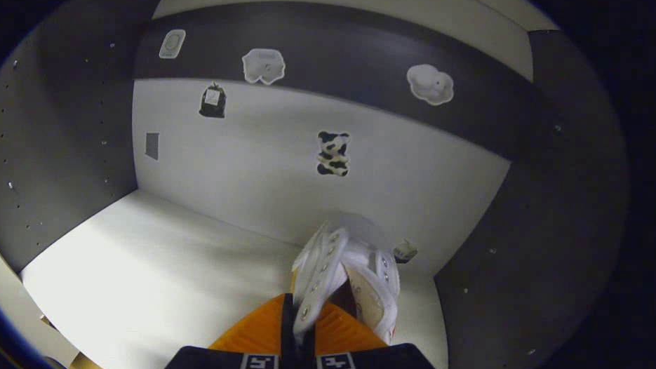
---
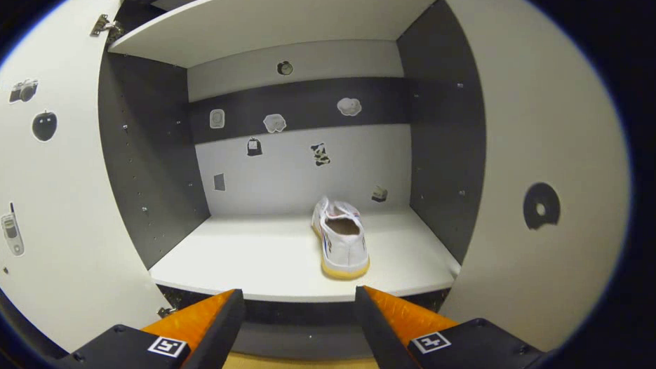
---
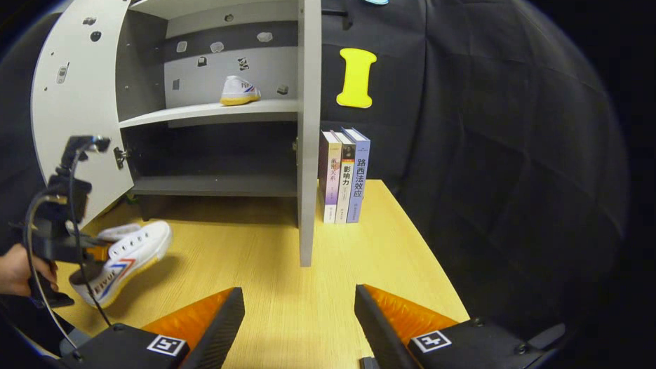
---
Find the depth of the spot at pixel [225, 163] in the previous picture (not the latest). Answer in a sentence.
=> The camera is 48.6 cm from the spot at pixel [225, 163] in the previous picture (not the latest).
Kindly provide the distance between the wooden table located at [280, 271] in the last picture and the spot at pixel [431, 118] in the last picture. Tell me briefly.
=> Straight line: 94.5 cm.
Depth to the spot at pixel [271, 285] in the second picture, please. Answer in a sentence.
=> It's roughly 26.2 cm from the lens.
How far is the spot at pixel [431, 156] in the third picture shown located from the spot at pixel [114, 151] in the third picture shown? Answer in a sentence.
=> The distance is about 117.4 cm.
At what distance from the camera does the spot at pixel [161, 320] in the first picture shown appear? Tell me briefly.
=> Somewhere near 11.9 cm.
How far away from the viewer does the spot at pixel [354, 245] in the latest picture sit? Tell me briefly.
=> 52.0 cm, roughly.
